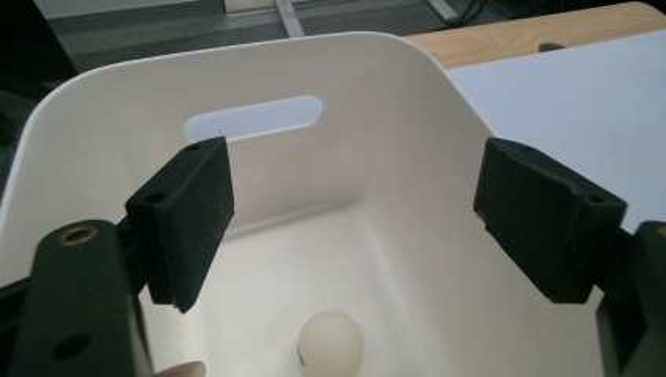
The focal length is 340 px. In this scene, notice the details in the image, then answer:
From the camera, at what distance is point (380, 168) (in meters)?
0.251

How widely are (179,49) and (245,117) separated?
1.391m

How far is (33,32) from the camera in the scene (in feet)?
3.640

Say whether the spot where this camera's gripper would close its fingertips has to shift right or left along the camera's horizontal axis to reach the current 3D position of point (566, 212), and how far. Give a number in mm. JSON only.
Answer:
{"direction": "right", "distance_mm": 49}

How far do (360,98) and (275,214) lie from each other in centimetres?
11.6

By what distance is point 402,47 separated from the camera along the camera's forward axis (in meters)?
0.177

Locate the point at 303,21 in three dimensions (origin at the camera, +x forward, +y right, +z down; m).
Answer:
(1.659, -0.140, -0.818)

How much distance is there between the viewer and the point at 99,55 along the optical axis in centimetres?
141.4

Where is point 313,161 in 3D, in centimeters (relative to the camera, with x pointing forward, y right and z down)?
(24.3, -1.4, -2.0)

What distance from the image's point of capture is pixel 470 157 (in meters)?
0.163

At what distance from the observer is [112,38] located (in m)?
1.474

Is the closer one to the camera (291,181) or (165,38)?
(291,181)

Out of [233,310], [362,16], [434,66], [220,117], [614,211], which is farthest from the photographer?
[362,16]

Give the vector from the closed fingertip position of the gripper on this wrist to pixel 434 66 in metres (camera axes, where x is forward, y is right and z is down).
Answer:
(0.058, 0.045, -0.055)

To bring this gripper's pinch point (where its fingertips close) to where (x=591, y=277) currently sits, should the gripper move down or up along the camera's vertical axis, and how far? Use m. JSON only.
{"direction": "down", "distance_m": 0.026}

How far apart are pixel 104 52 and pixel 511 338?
1.759 metres

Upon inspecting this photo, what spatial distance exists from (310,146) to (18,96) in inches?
64.59

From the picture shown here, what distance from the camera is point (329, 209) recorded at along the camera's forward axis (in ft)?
0.926

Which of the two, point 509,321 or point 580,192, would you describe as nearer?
point 580,192

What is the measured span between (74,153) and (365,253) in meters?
0.192

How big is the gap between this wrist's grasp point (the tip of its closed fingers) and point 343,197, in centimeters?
17.3

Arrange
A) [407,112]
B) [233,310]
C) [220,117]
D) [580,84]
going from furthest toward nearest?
[580,84]
[220,117]
[233,310]
[407,112]

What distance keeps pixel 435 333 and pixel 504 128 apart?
9.06 inches

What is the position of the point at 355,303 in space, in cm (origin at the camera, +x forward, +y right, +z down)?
(24.4, 1.7, 8.3)

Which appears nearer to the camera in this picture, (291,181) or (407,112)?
(407,112)

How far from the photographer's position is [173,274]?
0.076 metres

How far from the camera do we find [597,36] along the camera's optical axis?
0.509 m
